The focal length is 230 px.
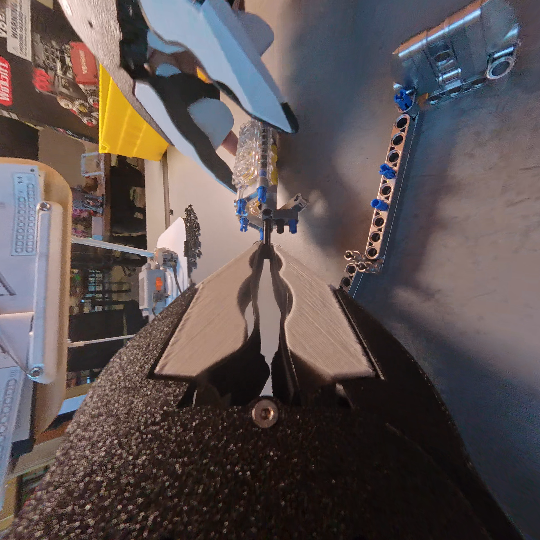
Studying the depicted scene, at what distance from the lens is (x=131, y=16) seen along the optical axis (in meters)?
0.129

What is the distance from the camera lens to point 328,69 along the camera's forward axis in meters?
0.160

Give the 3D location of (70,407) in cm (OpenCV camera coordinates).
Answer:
(-152.1, 105.1, 172.9)

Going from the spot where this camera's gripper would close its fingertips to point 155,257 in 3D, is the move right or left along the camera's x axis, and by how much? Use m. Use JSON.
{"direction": "left", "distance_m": 0.200}

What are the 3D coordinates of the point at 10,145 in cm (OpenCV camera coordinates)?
(-153.1, -73.5, 133.6)

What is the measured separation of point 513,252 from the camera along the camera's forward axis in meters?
0.091

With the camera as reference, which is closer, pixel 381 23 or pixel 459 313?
pixel 459 313

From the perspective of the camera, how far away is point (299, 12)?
18.2cm

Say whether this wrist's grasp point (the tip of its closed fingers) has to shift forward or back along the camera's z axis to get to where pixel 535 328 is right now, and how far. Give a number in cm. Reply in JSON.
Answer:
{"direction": "back", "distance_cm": 6.6}

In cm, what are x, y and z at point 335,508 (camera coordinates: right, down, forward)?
(1.1, 4.2, 3.9)

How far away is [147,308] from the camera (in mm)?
373

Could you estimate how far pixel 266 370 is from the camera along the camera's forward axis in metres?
0.202

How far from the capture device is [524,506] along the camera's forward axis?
0.087m

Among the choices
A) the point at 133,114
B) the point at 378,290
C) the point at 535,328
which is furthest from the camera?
the point at 133,114

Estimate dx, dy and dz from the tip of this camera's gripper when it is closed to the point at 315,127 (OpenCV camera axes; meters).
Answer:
(0.034, -0.092, 0.016)

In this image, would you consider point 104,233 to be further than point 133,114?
Yes

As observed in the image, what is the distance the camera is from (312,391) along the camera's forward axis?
2.73 inches

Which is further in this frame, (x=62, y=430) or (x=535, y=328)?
(x=62, y=430)

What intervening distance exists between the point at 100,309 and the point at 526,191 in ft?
8.725

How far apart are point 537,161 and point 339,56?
135 millimetres

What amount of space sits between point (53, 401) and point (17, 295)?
126 millimetres

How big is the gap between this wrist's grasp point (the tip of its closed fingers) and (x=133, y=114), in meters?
0.365

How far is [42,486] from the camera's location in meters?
0.044

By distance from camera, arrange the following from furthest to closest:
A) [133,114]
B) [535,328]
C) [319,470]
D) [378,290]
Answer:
[133,114] → [378,290] → [535,328] → [319,470]

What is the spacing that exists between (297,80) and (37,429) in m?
0.428

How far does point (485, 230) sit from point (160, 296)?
39.9cm

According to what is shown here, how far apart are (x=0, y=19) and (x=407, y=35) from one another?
0.640 m
